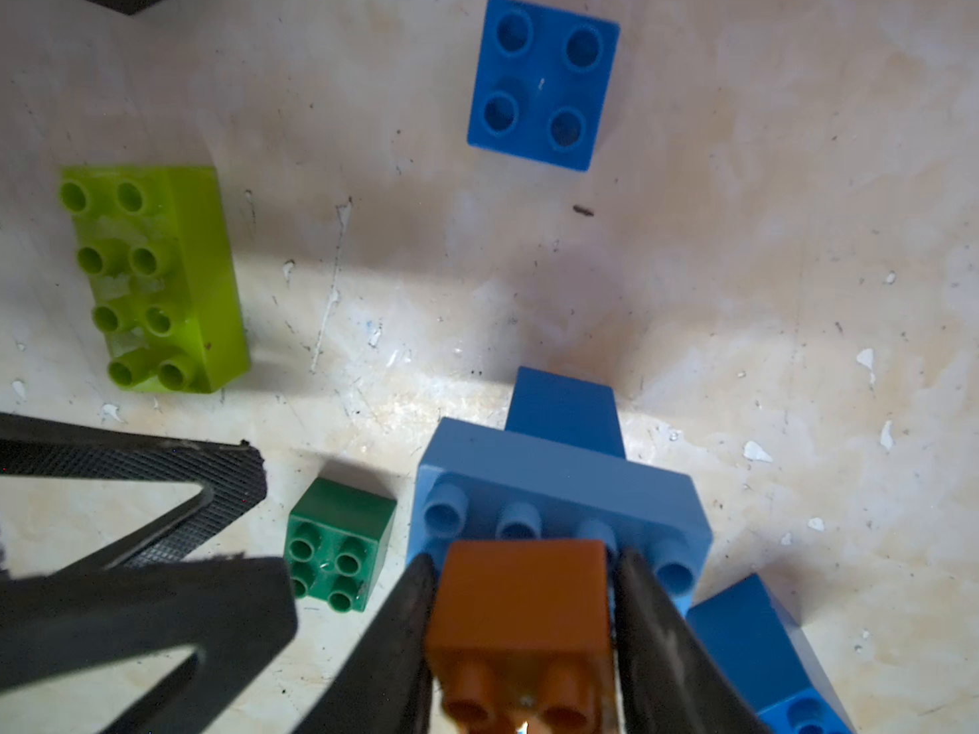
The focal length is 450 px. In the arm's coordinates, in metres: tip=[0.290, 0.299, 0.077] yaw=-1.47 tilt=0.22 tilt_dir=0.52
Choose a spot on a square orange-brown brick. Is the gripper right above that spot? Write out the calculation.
Square orange-brown brick: at (518, 644)
Where the gripper would land: (526, 575)
Offset right in the picture ≈ 0.001 m
Offset up in the picture ≈ 0.007 m (as if seen from straight overhead; perspective puts the point's pixel below the landing spot)
Picture right, in the arm's axes = (cos(yaw), sin(yaw)) = (cos(-1.47), sin(-1.47)) = (0.101, -0.995)
Picture up, in the arm's axes = (-sin(yaw), cos(yaw)) = (0.995, 0.101)
Move = offset right × picture right + offset up × picture up = 0.001 × (0.101, -0.995) + 0.007 × (0.995, 0.101) = (0.007, 0.000) m
New position = tip + move = (0.290, 0.299) + (0.007, 0.000) = (0.297, 0.299) m
Length of the move = √(0.007² + 0.000²) = 0.007 m
Lined up (within 0.02 m)? 0.007 < 0.02, so yes
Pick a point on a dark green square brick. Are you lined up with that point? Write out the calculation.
Dark green square brick: at (340, 519)
Where the gripper would land: (526, 575)
Offset right in the picture ≈ -0.068 m
Offset up in the picture ≈ -0.027 m (as if seen from straight overhead; perspective puts the point's pixel above the landing spot)
Picture right, in the arm's axes = (cos(yaw), sin(yaw)) = (cos(-1.47), sin(-1.47)) = (0.101, -0.995)
Picture up, in the arm's axes = (-sin(yaw), cos(yaw)) = (0.995, 0.101)
Move = offset right × picture right + offset up × picture up = -0.068 × (0.101, -0.995) + (-0.027) × (0.995, 0.101) = (-0.034, 0.065) m
New position = tip + move = (0.290, 0.299) + (-0.034, 0.065) = (0.256, 0.364) m
Length of the move = √((-0.034)² + 0.065²) = 0.073 m
Lined up (within 0.02 m)? 0.073 ≥ 0.02, so no
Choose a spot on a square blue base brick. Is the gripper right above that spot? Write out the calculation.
Square blue base brick: at (548, 52)
Where the gripper would land: (526, 575)
Offset right in the picture ≈ 0.002 m
Offset up in the picture ≈ 0.104 m
Picture right, in the arm's axes = (cos(yaw), sin(yaw)) = (cos(-1.47), sin(-1.47)) = (0.101, -0.995)
Picture up, in the arm's axes = (-sin(yaw), cos(yaw)) = (0.995, 0.101)
Move = offset right × picture right + offset up × picture up = 0.002 × (0.101, -0.995) + 0.104 × (0.995, 0.101) = (0.104, 0.009) m
New position = tip + move = (0.290, 0.299) + (0.104, 0.009) = (0.394, 0.308) m
Length of the move = √(0.104² + 0.009²) = 0.104 m
Lined up (within 0.02 m)? 0.104 ≥ 0.02, so no
